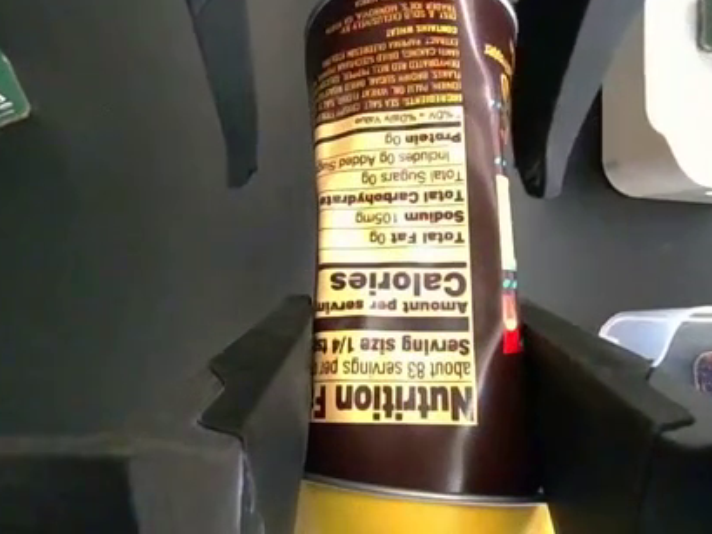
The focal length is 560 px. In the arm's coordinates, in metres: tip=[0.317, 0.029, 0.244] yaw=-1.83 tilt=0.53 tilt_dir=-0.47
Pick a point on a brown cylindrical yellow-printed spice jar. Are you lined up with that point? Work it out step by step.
Brown cylindrical yellow-printed spice jar: at (422, 402)
Going straight down, the gripper lands at: (415, 318)
Gap right in the image ≈ -0.004 m
Gap up in the image ≈ -0.012 m
Image right, in the arm's axes = (cos(yaw), sin(yaw)) = (cos(-1.83), sin(-1.83)) = (-0.256, -0.967)
Image up, in the arm's axes = (-sin(yaw), cos(yaw)) = (0.967, -0.256)
Move = gap right * image right + gap up * image up = -0.004 * (-0.256, -0.967) + (-0.012) * (0.967, -0.256) = (-0.011, 0.007) m
Goal = tip + move = (0.317, 0.029) + (-0.011, 0.007) = (0.306, 0.036) m
Distance to move = sqrt((-0.011)^2 + 0.007^2) = 0.013 m
Lined up (within 0.02 m)? 0.013 < 0.02, so yes
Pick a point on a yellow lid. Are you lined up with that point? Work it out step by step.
Yellow lid: at (336, 510)
Going straight down, the gripper lands at: (415, 318)
Gap right in the image ≈ -0.017 m
Gap up in the image ≈ -0.028 m
Image right, in the arm's axes = (cos(yaw), sin(yaw)) = (cos(-1.83), sin(-1.83)) = (-0.256, -0.967)
Image up, in the arm's axes = (-sin(yaw), cos(yaw)) = (0.967, -0.256)
Move = gap right * image right + gap up * image up = -0.017 * (-0.256, -0.967) + (-0.028) * (0.967, -0.256) = (-0.023, 0.024) m
Goal = tip + move = (0.317, 0.029) + (-0.023, 0.024) = (0.294, 0.053) m
Distance to move = sqrt((-0.023)^2 + 0.024^2) = 0.033 m
Lined up (within 0.02 m)? 0.033 >= 0.02, so no
